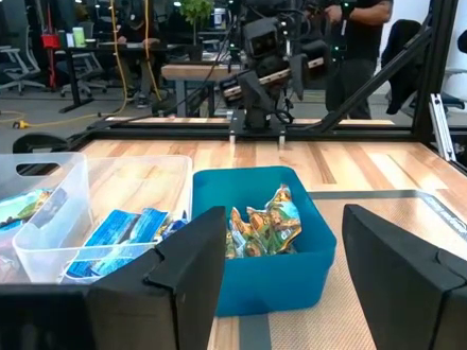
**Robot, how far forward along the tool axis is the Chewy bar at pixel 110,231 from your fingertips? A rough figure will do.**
Estimated 23 centimetres.

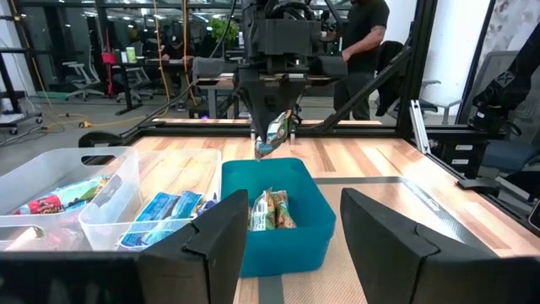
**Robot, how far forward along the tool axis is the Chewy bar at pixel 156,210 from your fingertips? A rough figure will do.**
Estimated 23 centimetres.

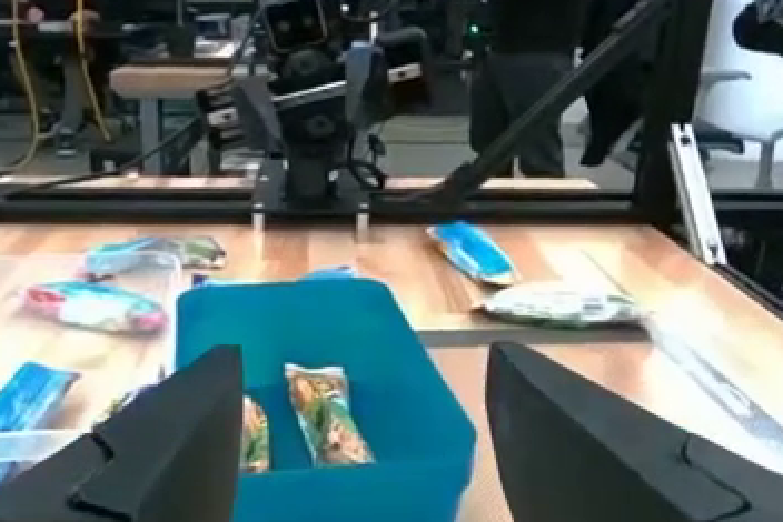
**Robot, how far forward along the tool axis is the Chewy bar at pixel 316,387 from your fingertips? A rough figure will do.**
Estimated 27 centimetres.

